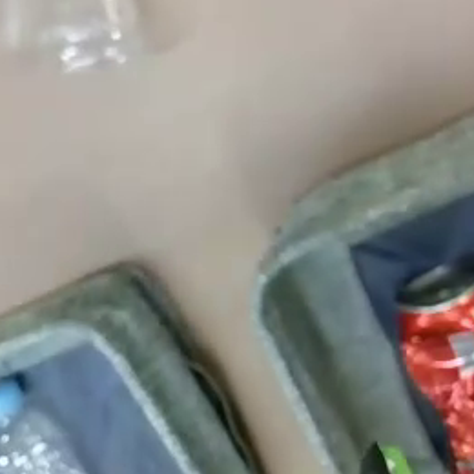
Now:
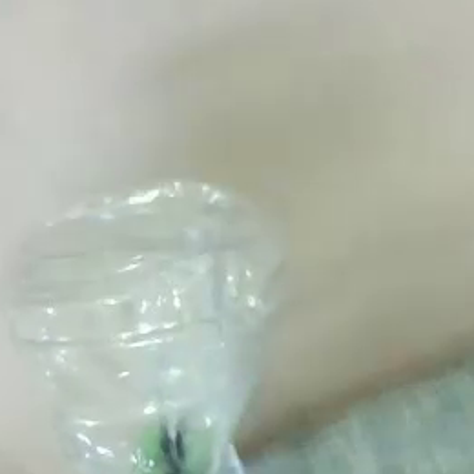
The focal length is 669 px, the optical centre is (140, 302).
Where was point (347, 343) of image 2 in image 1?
[376, 102]
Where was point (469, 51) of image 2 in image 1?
out of view
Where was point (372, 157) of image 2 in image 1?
out of view
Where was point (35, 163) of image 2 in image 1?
out of view
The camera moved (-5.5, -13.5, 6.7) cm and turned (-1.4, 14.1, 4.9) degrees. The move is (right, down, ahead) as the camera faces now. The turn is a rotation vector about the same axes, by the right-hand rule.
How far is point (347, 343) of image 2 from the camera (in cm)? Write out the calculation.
Same point in image 1: (376, 102)
Lens distortion: too large to triangulate
Depth ≈ 27.0 cm
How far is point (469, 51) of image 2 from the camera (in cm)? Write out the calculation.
Same point in image 1: out of view, so can't triangulate
Depth ≈ 21.4 cm
